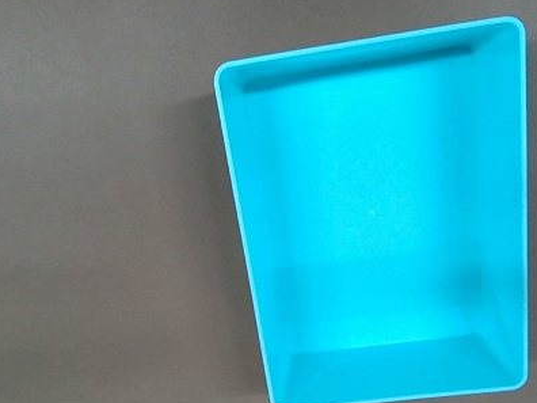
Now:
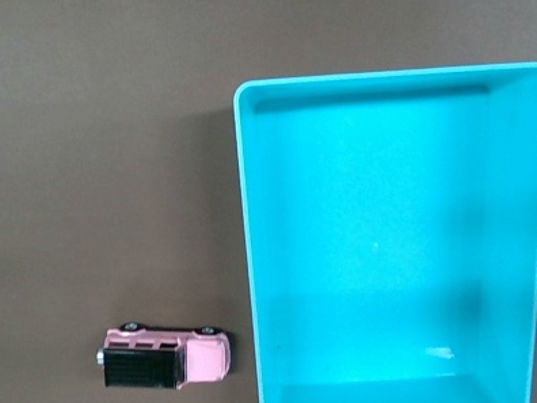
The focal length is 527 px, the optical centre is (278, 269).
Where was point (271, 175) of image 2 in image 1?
[265, 152]
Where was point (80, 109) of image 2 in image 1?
[82, 104]
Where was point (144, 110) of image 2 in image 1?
[140, 100]
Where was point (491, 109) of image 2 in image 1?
[475, 69]
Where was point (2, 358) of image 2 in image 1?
[32, 342]
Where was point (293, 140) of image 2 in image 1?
[283, 116]
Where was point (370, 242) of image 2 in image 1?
[366, 209]
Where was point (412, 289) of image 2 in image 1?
[411, 253]
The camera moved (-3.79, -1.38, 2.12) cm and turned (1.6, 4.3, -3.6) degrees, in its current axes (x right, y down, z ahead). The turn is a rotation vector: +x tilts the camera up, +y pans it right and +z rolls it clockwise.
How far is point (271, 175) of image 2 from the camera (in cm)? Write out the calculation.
In image 1: (265, 152)
Lens distortion: small
Corrected for the turn = (265, 152) rotated by (-1.6, -4.3, 3.6) degrees = (232, 165)
Disparity in x = 232 - 271 = -39 px
Pixels from centre = 232 - 278 = -46 px
Depth = (focal length * move right - pixels from centre * move ahead) / disparity = (527 * (-3.79) - (-46) * 2.12) / (-39) = (-1997.33 - (-97.52)) / (-39) = -1899.81 / (-39) = 48.7 cm
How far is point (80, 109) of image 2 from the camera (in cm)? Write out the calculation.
In image 1: (82, 104)
Lens distortion: small
Corrected for the turn = (82, 104) rotated by (-1.6, -4.3, 3.6) degrees = (48, 102)
Disparity in x = 48 - 80 = -32 px
Pixels from centre = 48 - 278 = -230 px
Depth = (focal length * move right - pixels from centre * move ahead) / disparity = (527 * (-3.79) - (-230) * 2.12) / (-32) = (-1997.33 - (-487.6)) / (-32) = -1509.73 / (-32) = 47.2 cm
